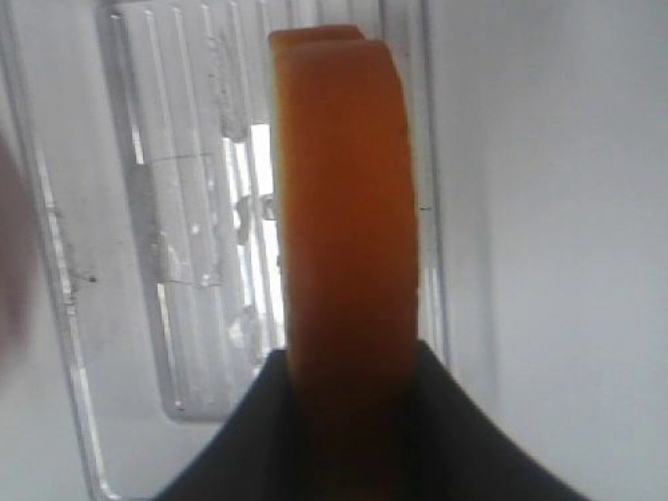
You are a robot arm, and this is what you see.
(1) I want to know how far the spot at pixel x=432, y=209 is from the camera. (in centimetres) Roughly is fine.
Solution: 25 centimetres
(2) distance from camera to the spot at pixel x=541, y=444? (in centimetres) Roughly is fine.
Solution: 27 centimetres
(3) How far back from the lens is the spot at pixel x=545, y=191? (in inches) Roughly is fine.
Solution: 9 inches
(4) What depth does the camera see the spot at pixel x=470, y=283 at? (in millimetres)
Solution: 254 millimetres
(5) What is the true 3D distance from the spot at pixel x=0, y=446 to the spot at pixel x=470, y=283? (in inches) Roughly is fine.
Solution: 9 inches
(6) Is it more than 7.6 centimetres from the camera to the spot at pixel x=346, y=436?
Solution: yep
